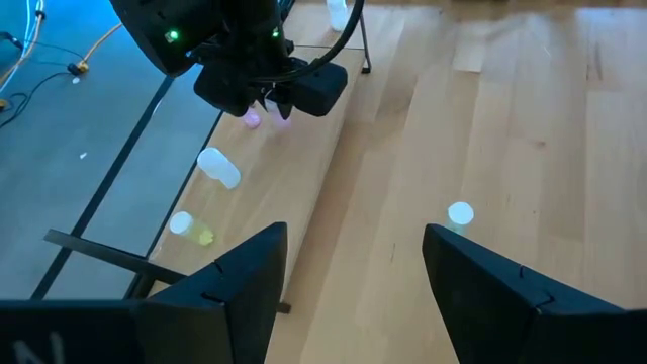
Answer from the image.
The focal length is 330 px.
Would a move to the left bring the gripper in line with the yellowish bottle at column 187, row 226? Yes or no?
Yes
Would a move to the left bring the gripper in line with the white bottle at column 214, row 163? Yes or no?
Yes
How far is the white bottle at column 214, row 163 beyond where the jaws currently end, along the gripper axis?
29.7cm
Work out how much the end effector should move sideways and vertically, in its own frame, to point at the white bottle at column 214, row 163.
15.1cm to the left / 5.9cm down
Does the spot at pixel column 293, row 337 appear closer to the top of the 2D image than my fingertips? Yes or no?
No
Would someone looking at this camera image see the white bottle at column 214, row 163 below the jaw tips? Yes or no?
No
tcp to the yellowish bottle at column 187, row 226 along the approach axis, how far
23.9cm
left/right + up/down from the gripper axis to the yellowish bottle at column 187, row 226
17.1cm to the left / 11.8cm down
